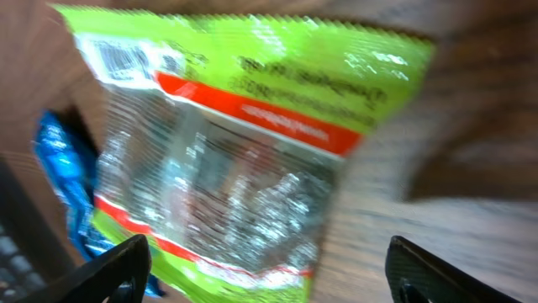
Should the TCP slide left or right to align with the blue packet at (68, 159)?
left
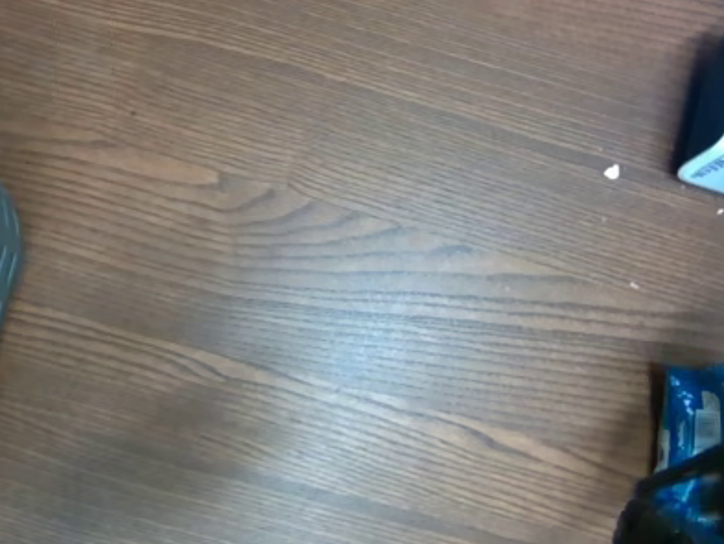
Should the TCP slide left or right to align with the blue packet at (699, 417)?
right
